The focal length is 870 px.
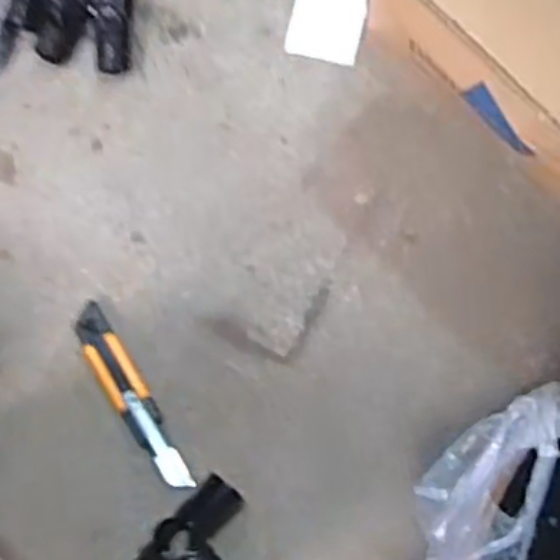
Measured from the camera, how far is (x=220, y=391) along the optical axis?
77.2 cm

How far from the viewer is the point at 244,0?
0.912 metres

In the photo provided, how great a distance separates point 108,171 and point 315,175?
0.644 feet

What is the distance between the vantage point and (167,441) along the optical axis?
760mm

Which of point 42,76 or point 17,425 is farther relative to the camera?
point 42,76

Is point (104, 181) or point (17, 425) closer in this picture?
point (17, 425)

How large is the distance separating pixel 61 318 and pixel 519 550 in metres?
0.460

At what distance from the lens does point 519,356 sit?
0.776 meters

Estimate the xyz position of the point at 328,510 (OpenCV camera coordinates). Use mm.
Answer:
(43, 204, 746)

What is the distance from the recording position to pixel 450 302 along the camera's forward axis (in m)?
0.804

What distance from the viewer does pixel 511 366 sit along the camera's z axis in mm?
774

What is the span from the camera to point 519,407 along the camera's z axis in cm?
65.2

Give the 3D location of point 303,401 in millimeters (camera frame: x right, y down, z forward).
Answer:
(21, 110, 767)

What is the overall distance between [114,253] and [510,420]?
1.299ft

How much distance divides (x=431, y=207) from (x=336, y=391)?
0.661 ft

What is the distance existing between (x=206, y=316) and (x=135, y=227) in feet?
0.359

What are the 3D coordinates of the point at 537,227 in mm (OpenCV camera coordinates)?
(240, -47, 808)

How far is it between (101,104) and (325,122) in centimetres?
21.8

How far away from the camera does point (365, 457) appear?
0.753 meters

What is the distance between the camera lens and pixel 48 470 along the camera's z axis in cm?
75.4
